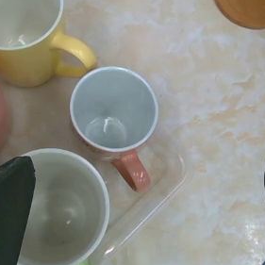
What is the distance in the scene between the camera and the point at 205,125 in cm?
41.1

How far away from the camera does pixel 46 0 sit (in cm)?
34.5

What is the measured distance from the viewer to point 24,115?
0.40 meters

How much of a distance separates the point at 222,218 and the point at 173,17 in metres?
0.22

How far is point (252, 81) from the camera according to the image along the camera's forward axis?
430 millimetres

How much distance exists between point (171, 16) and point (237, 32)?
76 millimetres

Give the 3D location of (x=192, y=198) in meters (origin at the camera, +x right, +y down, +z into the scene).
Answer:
(0.058, 0.063, 0.390)

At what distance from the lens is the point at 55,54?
0.35m

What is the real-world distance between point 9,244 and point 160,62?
1.069 ft

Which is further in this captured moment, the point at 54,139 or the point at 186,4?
the point at 186,4

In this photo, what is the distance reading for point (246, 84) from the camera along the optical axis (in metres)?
0.43

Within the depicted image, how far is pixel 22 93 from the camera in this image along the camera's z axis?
0.40m

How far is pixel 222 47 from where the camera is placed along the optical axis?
0.44 metres

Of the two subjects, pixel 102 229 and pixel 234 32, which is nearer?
pixel 102 229

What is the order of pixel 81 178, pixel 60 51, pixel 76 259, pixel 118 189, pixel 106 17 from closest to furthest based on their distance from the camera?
1. pixel 76 259
2. pixel 81 178
3. pixel 60 51
4. pixel 118 189
5. pixel 106 17

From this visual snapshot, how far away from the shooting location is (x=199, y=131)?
0.41 metres

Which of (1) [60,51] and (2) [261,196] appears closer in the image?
(1) [60,51]

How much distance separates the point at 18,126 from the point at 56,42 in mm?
109

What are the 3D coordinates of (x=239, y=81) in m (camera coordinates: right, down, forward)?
(0.114, -0.054, 0.428)

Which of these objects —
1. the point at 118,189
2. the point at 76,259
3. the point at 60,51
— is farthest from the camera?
the point at 118,189

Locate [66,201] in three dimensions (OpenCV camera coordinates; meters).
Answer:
(-0.059, 0.062, 0.373)

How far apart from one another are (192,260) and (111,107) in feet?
0.52

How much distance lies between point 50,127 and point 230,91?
0.19 m
